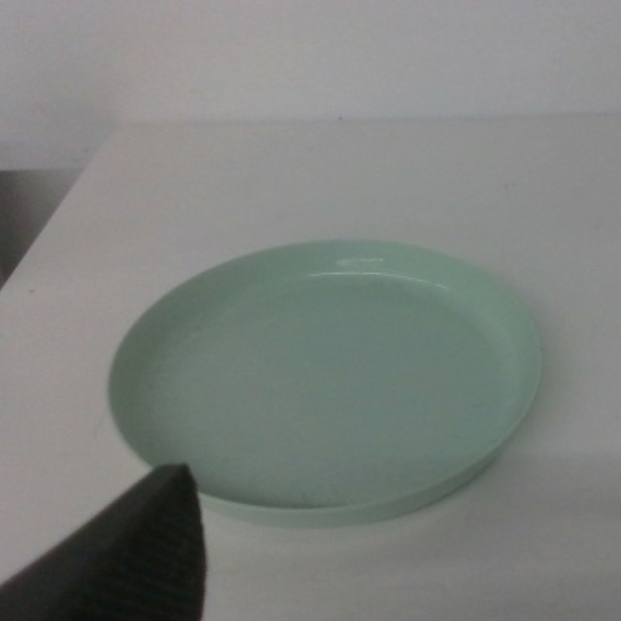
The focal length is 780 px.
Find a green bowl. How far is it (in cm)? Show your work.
Position in the image: (326, 380)
Opposite edges: (107, 382), (539, 382)
Apparent size = 539 - 107 = 432 px
Physical size: about 17.6 cm
Distance = focal length * physical size / apparent size = 780 * 17.6 / 432 = 31.8 cm
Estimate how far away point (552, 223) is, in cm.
46.3
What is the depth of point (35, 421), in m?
0.327
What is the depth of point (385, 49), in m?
0.567
